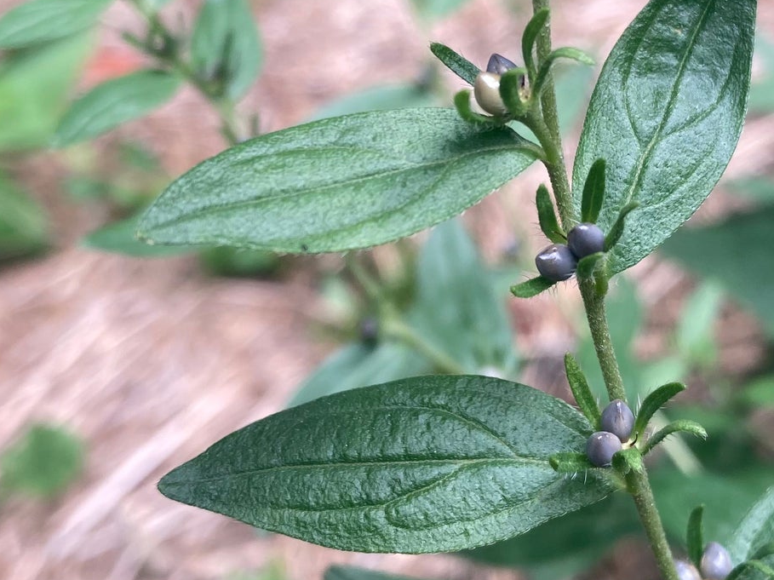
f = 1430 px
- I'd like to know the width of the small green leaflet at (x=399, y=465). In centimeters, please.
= 1.6
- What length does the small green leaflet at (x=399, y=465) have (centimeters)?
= 4.2
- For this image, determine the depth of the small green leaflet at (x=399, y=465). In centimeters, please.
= 13.6
